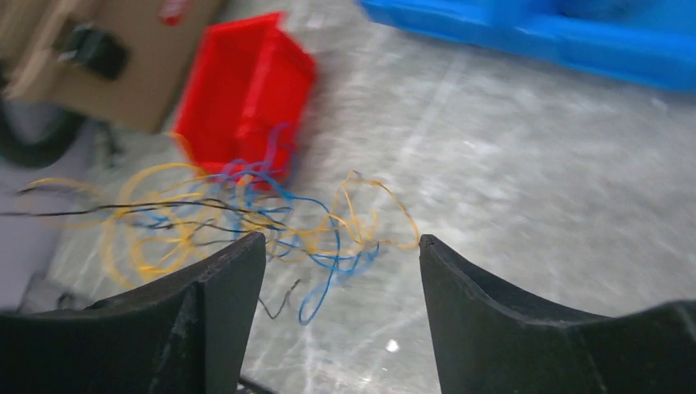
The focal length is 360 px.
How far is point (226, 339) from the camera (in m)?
0.104
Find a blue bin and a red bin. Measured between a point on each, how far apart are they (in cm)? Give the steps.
Blue bin: pixel (625, 40), depth ≈ 21.6 cm
Red bin: pixel (226, 103), depth ≈ 44.3 cm
Difference in the image plane ≈ 32.7 cm
Depth difference = 44.3 - 21.6 = 22.7 cm
Straight-line distance = √(difference in the image plane² + depth difference²) = √(32.7² + 22.7²) = 39.8 cm
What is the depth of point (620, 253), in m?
0.235
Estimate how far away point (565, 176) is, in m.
0.262
